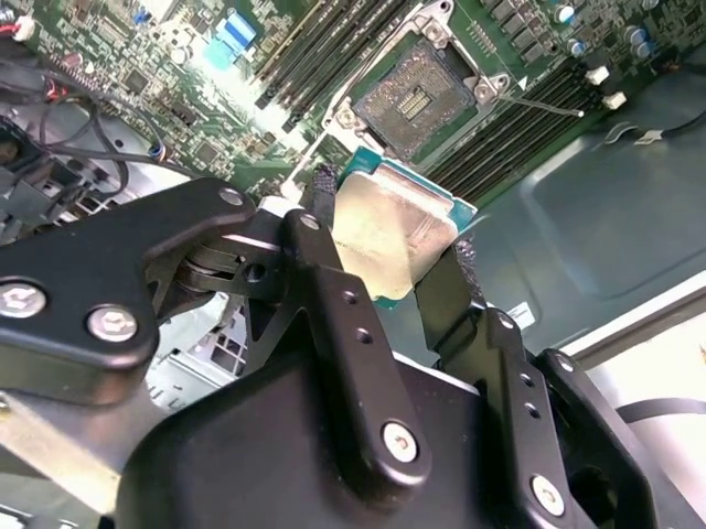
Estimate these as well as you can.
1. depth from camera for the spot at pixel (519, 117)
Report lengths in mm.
274 mm
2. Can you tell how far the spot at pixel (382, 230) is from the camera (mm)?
144 mm
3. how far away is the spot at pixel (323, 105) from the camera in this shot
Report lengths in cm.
27.5 cm
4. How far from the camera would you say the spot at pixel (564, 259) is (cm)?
23.1 cm
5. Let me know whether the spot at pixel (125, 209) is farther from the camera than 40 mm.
Yep
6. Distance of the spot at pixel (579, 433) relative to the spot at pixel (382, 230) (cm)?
7.9 cm
